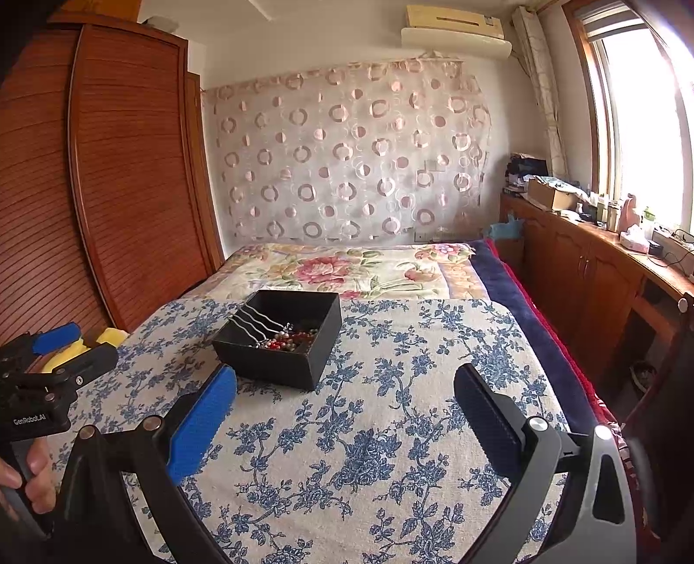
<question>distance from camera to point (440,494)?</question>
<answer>6.2 in</answer>
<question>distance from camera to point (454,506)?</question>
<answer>5.7 in</answer>
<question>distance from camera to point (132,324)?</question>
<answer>32.0 in</answer>
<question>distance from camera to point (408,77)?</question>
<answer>62.7 in</answer>
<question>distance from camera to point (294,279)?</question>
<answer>48.7 in</answer>
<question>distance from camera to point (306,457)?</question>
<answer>8.1 in</answer>
